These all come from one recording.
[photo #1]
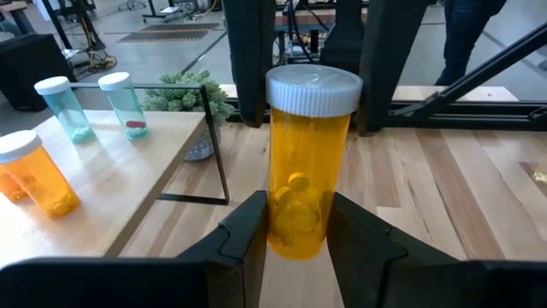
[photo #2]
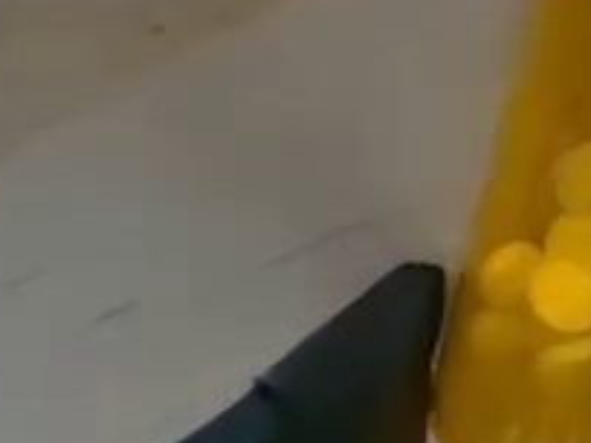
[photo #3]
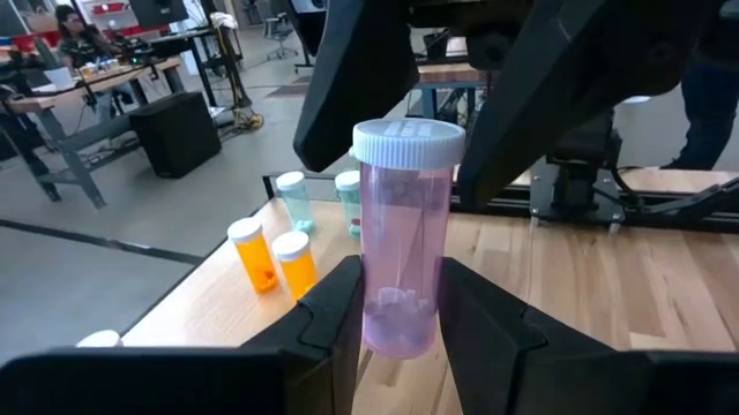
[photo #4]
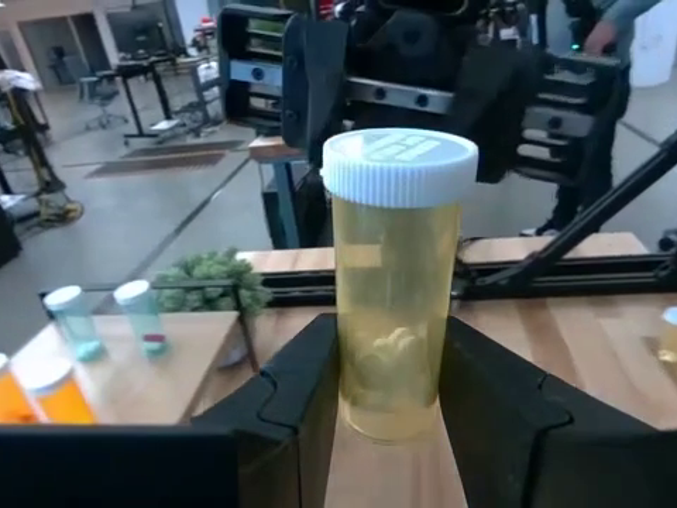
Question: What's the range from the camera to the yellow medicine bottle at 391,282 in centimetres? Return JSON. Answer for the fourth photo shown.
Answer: {"result_cm": 8}

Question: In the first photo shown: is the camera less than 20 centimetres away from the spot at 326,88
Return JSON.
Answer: {"result": true}

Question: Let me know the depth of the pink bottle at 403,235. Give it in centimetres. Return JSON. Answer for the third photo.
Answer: {"result_cm": 9}

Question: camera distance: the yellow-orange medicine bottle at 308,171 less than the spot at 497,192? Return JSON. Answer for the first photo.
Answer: {"result": true}

